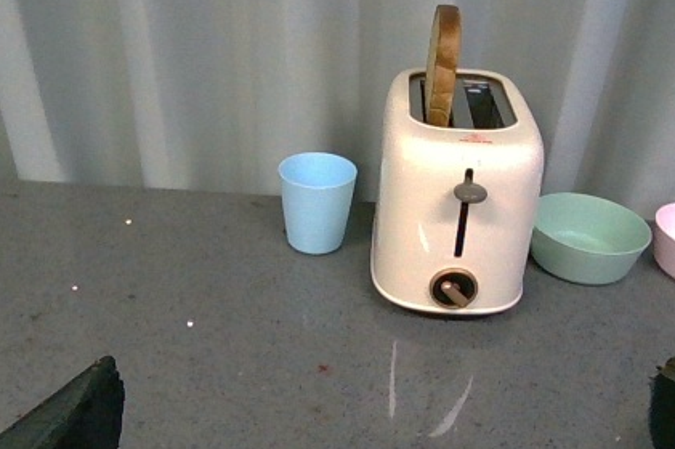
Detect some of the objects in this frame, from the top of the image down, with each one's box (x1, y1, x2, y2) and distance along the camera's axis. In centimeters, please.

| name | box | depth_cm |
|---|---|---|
| cream toaster | [370, 69, 544, 316] | 48.9 |
| blue cup | [279, 152, 358, 255] | 59.8 |
| green bowl | [531, 192, 653, 285] | 68.8 |

